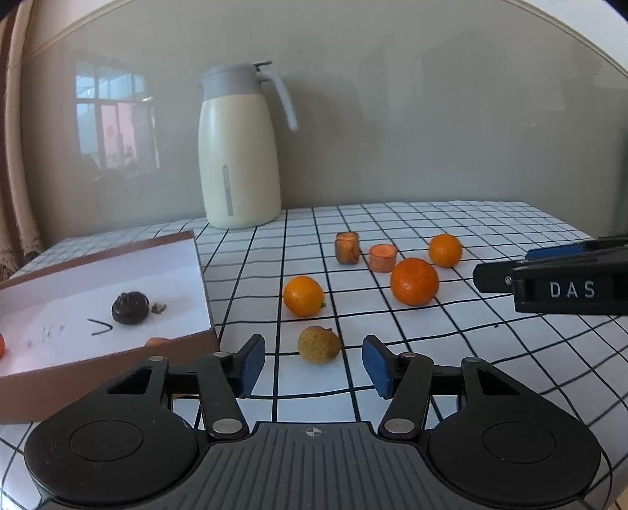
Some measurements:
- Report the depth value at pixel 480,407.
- From the viewpoint of this photo, pixel 480,407 is 6.2 cm away.
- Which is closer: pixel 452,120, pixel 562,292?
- Of pixel 452,120 and pixel 562,292, the lower depth value goes to pixel 562,292.
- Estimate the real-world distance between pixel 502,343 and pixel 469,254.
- distance from pixel 502,343 to pixel 469,254 is roughly 17.1 cm
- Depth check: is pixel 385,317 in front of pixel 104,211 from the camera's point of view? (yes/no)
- Yes.
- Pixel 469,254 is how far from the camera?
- The range from the camera to pixel 469,254 is 33.4 cm.
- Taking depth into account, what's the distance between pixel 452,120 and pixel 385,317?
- Measured in 3D, the distance from pixel 452,120 to pixel 385,317 is 50.1 cm.
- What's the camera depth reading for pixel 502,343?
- Measured from the camera, pixel 502,343 is 18.9 cm away.
